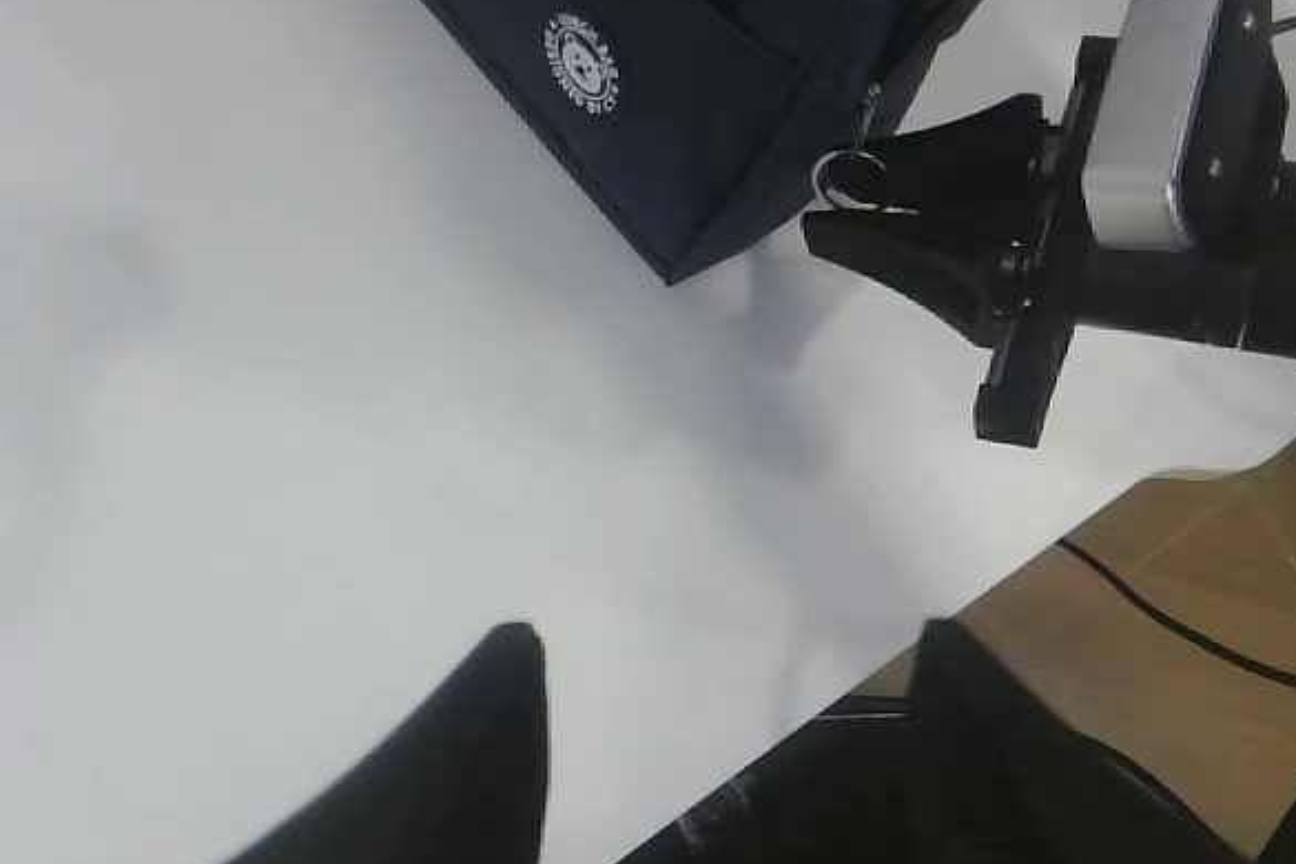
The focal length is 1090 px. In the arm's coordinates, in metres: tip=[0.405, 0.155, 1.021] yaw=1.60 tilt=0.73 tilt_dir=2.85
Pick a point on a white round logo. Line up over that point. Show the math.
White round logo: pixel (583, 65)
Going straight down, the gripper lands at: (499, 742)
Gap right in the image ≈ 0.006 m
Gap up in the image ≈ 0.220 m
Image right, in the arm's axes = (cos(yaw), sin(yaw)) = (cos(1.60), sin(1.60)) = (-0.029, 1.000)
Image up, in the arm's axes = (-sin(yaw), cos(yaw)) = (-1.000, -0.029)
Move = gap right * image right + gap up * image up = 0.006 * (-0.029, 1.000) + 0.220 * (-1.000, -0.029) = (-0.220, 0.000) m
Target = tip + move = (0.405, 0.155) + (-0.220, 0.000) = (0.185, 0.155) m
Length of the move = sqrt((-0.220)^2 + 0.000^2) = 0.220 m
Already lined up (within 0.02 m)? 0.220 >= 0.02, so no
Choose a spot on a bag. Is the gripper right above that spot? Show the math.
Bag: pixel (687, 58)
Going straight down, the gripper lands at: (499, 742)
Gap right in the image ≈ 0.033 m
Gap up in the image ≈ 0.199 m
Image right, in the arm's axes = (cos(yaw), sin(yaw)) = (cos(1.60), sin(1.60)) = (-0.029, 1.000)
Image up, in the arm's axes = (-sin(yaw), cos(yaw)) = (-1.000, -0.029)
Move = gap right * image right + gap up * image up = 0.033 * (-0.029, 1.000) + 0.199 * (-1.000, -0.029) = (-0.200, 0.027) m
Target = tip + move = (0.405, 0.155) + (-0.200, 0.027) = (0.205, 0.182) m
Length of the move = sqrt((-0.200)^2 + 0.027^2) = 0.202 m
Lined up (within 0.02 m)? 0.202 >= 0.02, so no
